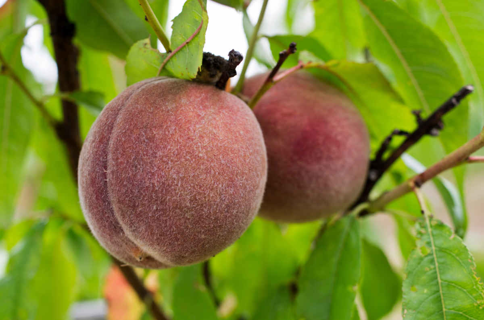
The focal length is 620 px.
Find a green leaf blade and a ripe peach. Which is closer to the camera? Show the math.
Green leaf blade: pixel (368, 96), depth: about 27.3 cm
Ripe peach: pixel (171, 172), depth: about 19.9 cm
Depths: 19.9 < 27.3
Answer: ripe peach
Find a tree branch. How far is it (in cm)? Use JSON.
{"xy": [409, 141], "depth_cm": 27.4}
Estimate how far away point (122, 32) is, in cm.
27.6
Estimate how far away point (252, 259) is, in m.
0.345
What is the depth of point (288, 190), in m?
0.256
